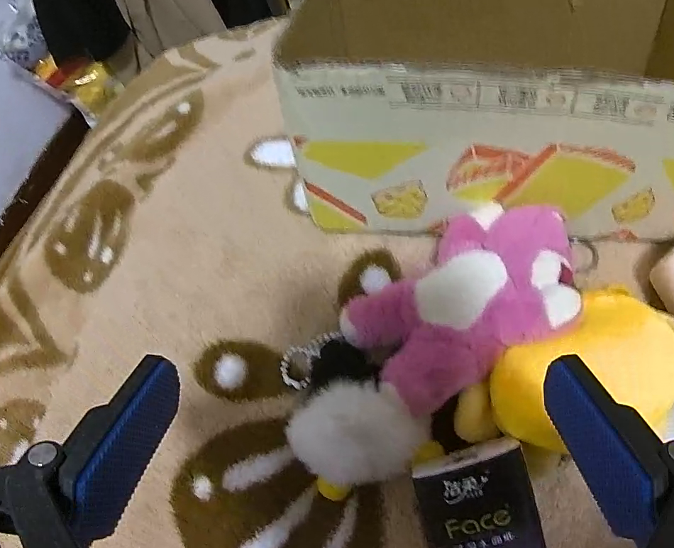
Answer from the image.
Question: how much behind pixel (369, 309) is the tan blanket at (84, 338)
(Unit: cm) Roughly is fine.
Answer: 6cm

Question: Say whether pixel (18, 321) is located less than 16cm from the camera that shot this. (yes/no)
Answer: no

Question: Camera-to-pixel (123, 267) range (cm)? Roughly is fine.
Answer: 27cm

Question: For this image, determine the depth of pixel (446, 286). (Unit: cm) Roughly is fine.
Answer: 19cm

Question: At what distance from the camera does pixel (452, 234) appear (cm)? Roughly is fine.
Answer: 20cm

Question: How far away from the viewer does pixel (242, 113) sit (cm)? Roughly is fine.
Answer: 32cm

